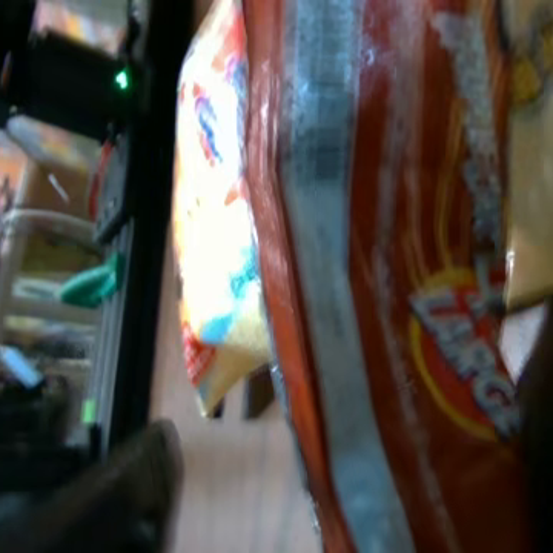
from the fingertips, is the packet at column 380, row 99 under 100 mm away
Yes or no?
yes
